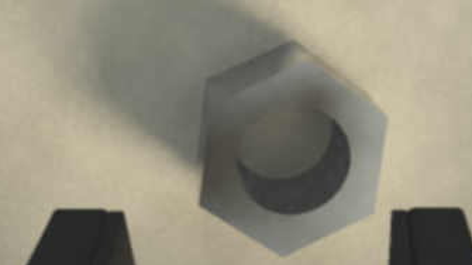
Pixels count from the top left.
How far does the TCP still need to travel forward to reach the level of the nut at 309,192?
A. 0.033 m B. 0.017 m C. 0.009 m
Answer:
A
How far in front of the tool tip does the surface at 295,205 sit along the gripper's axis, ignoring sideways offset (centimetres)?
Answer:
2.9 cm.
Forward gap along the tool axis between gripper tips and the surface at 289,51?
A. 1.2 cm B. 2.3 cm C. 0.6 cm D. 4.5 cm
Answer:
D
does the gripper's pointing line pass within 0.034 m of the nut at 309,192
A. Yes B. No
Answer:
A
